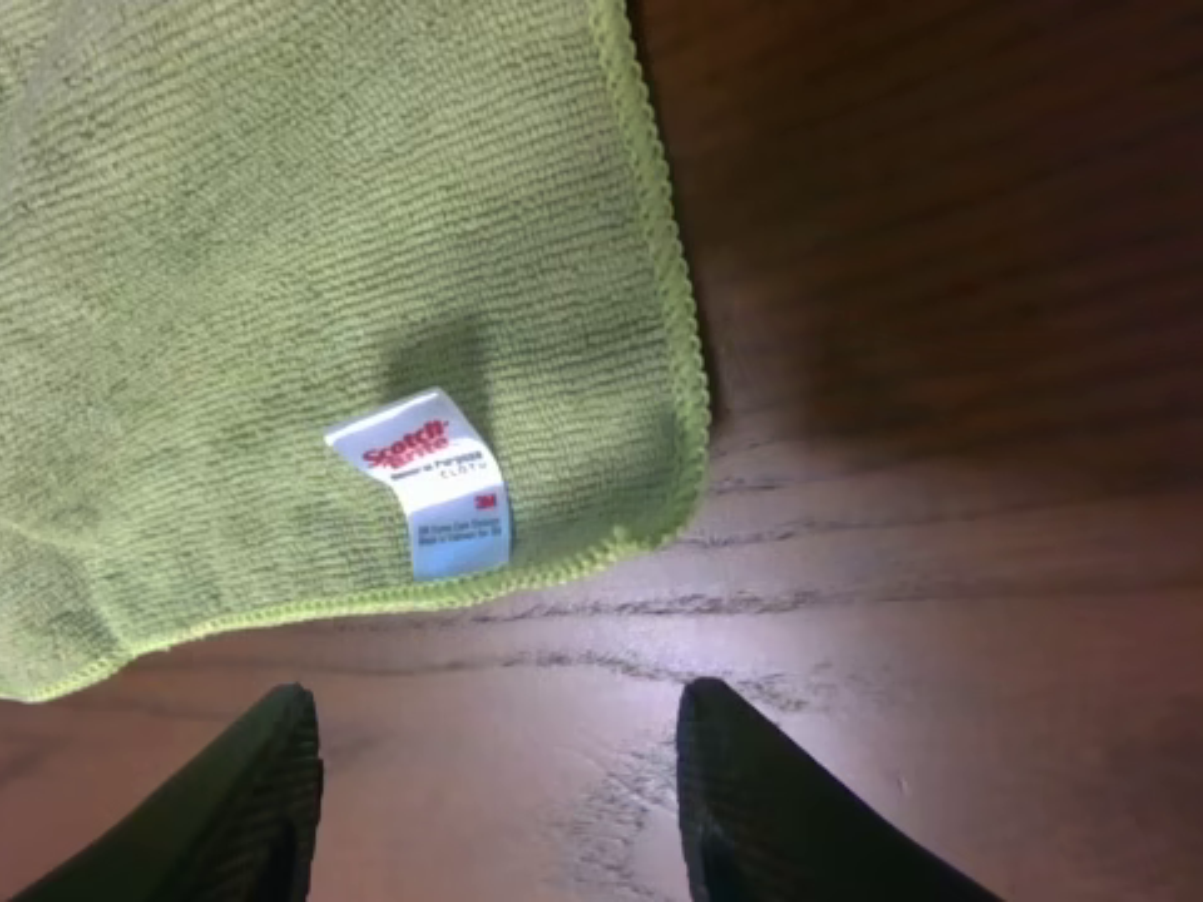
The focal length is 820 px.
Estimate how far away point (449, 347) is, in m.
0.134
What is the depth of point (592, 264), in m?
0.121
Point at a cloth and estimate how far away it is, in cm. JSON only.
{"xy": [106, 234], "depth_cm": 15.5}
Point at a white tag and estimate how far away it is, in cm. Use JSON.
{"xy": [412, 442], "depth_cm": 14.2}
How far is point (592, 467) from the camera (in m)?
0.130
